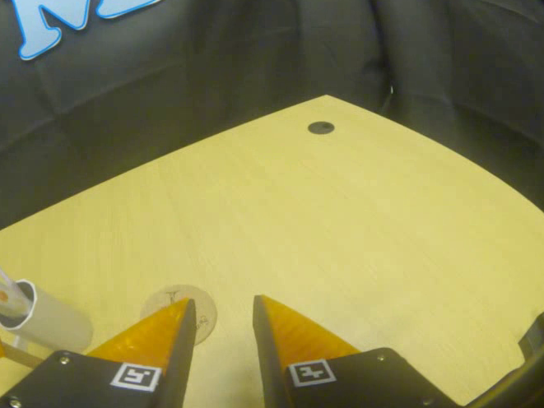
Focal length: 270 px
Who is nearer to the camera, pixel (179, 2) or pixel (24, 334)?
pixel (24, 334)
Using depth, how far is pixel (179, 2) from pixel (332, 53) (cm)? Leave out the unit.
41.0
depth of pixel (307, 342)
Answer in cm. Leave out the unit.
9.9
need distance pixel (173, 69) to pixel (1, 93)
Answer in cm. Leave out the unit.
38.7
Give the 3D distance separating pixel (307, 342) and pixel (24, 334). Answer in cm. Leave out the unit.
24.8
